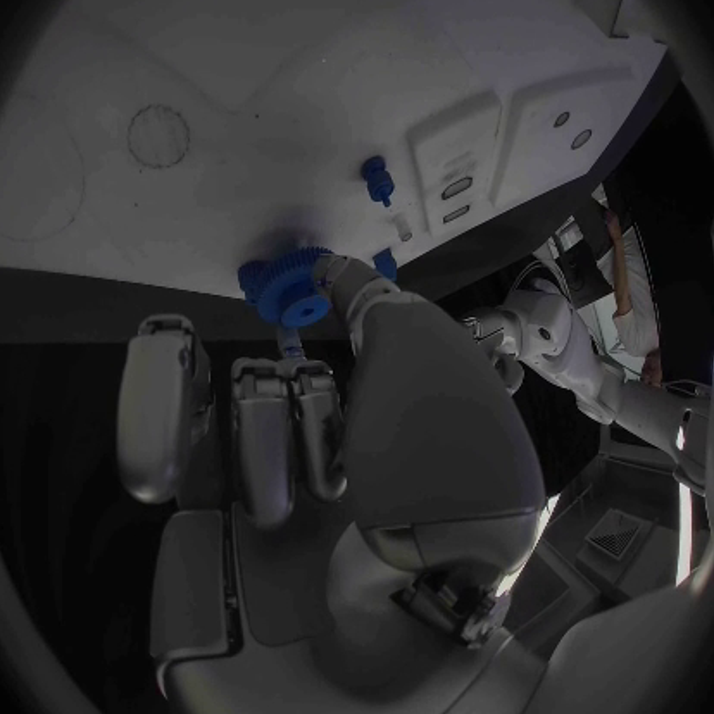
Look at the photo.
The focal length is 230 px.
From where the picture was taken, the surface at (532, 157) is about 4.8 inches away.
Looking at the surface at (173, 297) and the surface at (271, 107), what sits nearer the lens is the surface at (271, 107).
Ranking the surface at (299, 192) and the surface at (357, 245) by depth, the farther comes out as the surface at (357, 245).
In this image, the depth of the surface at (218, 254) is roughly 4.8 inches.
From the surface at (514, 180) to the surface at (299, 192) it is 6.9 inches.
